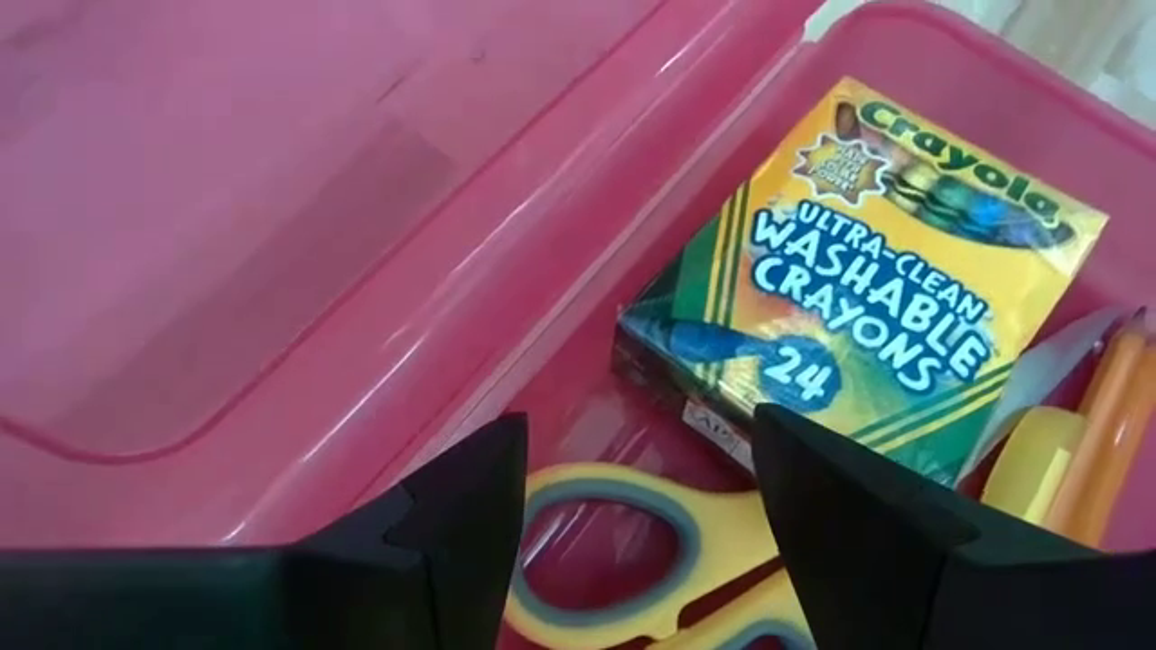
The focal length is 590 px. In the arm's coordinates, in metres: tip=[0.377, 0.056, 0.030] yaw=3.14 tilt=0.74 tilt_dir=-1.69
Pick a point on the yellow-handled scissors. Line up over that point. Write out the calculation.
Yellow-handled scissors: at (716, 520)
Where the gripper would land: (615, 458)
Offset right in the picture ≈ 0.022 m
Offset up in the picture ≈ -0.014 m
Picture right, in the arm's axes = (cos(yaw), sin(yaw)) = (cos(3.14), sin(3.14)) = (-1.000, 0.002)
Picture up, in the arm's axes = (-sin(yaw), cos(yaw)) = (-0.002, -1.000)
Move = offset right × picture right + offset up × picture up = 0.022 × (-1.000, 0.002) + (-0.014) × (-0.002, -1.000) = (-0.022, 0.014) m
New position = tip + move = (0.377, 0.056) + (-0.022, 0.014) = (0.355, 0.070) m
Length of the move = √((-0.022)² + 0.014²) = 0.026 m
Lined up already (within 0.02 m)? 0.026 ≥ 0.02, so no
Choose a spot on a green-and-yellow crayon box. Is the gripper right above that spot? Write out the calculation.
Green-and-yellow crayon box: at (853, 300)
Where the gripper would land: (615, 458)
Offset right in the picture ≈ 0.048 m
Offset up in the picture ≈ 0.029 m
Picture right, in the arm's axes = (cos(yaw), sin(yaw)) = (cos(3.14), sin(3.14)) = (-1.000, 0.002)
Picture up, in the arm's axes = (-sin(yaw), cos(yaw)) = (-0.002, -1.000)
Move = offset right × picture right + offset up × picture up = 0.048 × (-1.000, 0.002) + 0.029 × (-0.002, -1.000) = (-0.048, -0.029) m
New position = tip + move = (0.377, 0.056) + (-0.048, -0.029) = (0.329, 0.027) m
Length of the move = √((-0.048)² + (-0.029)²) = 0.056 m
Lined up (within 0.02 m)? 0.056 ≥ 0.02, so no
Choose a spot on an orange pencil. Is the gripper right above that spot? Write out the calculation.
Orange pencil: at (1102, 405)
Where the gripper would land: (615, 458)
Offset right in the picture ≈ 0.127 m
Offset up in the picture ≈ 0.014 m
Picture right, in the arm's axes = (cos(yaw), sin(yaw)) = (cos(3.14), sin(3.14)) = (-1.000, 0.002)
Picture up, in the arm's axes = (-sin(yaw), cos(yaw)) = (-0.002, -1.000)
Move = offset right × picture right + offset up × picture up = 0.127 × (-1.000, 0.002) + 0.014 × (-0.002, -1.000) = (-0.127, -0.014) m
New position = tip + move = (0.377, 0.056) + (-0.127, -0.014) = (0.250, 0.042) m
Length of the move = √((-0.127)² + (-0.014)²) = 0.128 m
Lined up (within 0.02 m)? 0.128 ≥ 0.02, so no
